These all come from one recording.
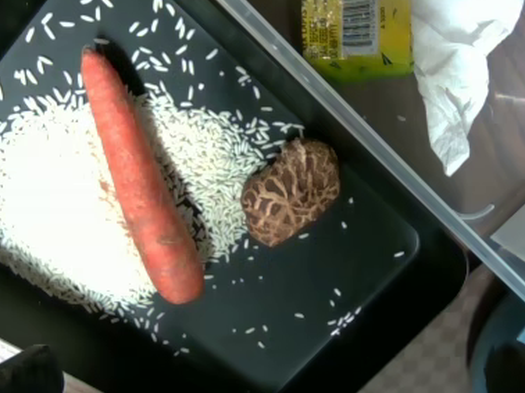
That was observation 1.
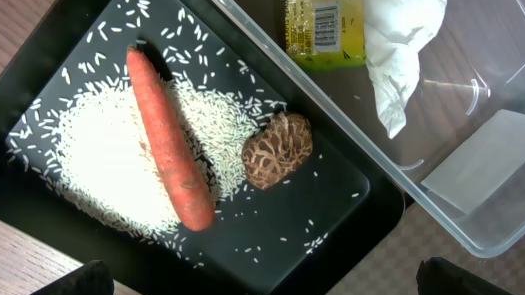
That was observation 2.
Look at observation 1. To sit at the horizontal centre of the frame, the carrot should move right.
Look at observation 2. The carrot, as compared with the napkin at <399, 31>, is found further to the left in the image.
